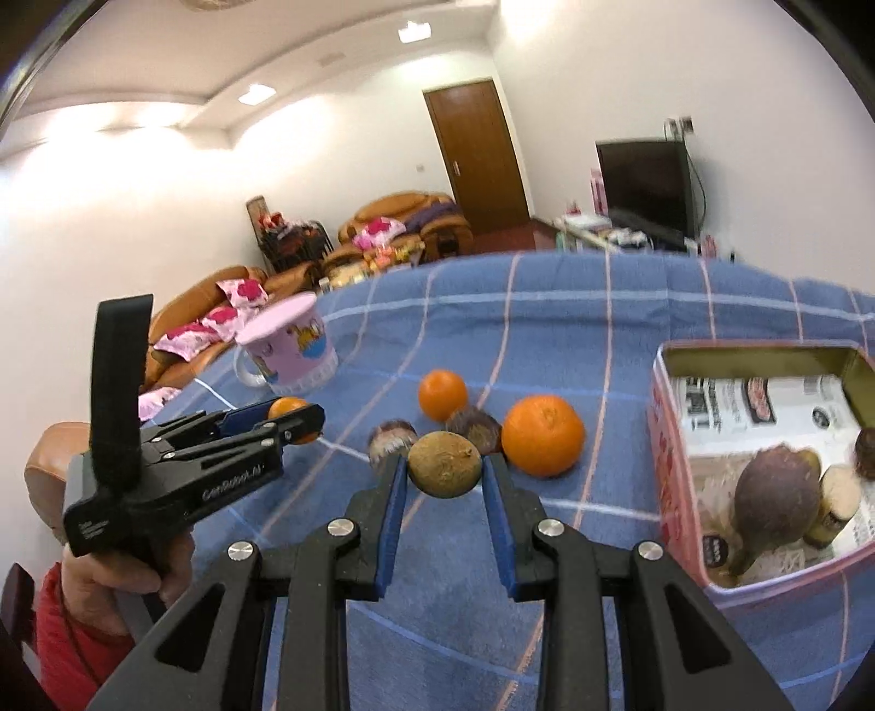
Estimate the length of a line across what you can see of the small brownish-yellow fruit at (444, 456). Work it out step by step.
Real size ≈ 2.4 cm
Endpoints: (444, 431), (444, 497)
Size in the image = 497 - 431 = 66 px
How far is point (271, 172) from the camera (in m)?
3.419
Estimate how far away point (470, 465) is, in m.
0.113
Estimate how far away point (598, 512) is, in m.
0.150
